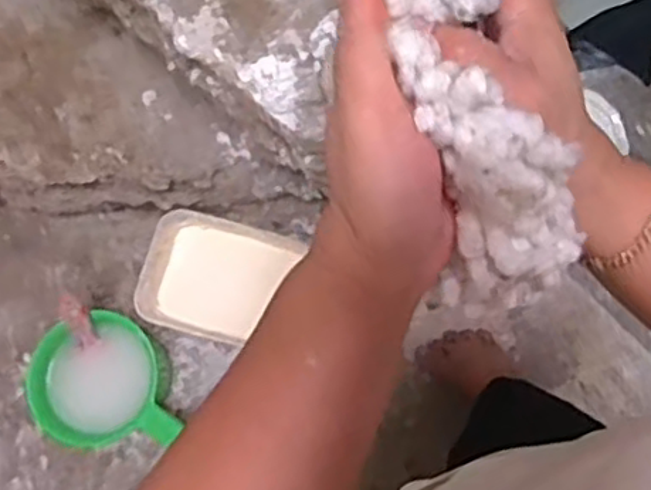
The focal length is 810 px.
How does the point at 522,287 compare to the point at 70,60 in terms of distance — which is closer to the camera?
the point at 522,287

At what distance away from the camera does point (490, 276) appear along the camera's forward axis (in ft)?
0.999

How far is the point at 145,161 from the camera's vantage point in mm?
813

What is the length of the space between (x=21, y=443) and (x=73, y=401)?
0.436 ft

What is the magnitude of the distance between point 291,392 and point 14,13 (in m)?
0.709

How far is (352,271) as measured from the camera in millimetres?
286

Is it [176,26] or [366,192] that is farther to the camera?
[176,26]

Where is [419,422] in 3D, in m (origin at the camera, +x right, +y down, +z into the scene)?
(0.130, 0.242, 1.121)

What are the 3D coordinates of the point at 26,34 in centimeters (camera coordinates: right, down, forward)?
(-31.1, -21.9, 84.8)

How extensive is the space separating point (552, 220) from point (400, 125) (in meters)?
0.072

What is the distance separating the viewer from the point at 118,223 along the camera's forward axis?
992mm

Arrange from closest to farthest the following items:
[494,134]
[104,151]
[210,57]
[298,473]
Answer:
[494,134]
[298,473]
[210,57]
[104,151]

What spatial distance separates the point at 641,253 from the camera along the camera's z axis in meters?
0.322

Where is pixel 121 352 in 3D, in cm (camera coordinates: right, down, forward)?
(-22.0, 11.5, 90.0)

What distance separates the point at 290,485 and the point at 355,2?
17.0 centimetres

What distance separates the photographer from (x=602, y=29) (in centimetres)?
168.0

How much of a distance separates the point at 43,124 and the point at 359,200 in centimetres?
62.9

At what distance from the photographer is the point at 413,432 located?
43.90 inches

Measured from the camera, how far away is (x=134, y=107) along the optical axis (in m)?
0.821

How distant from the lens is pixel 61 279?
0.996 meters

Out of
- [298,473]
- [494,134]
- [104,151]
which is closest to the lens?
[494,134]

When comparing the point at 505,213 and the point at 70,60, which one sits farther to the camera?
the point at 70,60

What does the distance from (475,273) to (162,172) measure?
0.561 metres
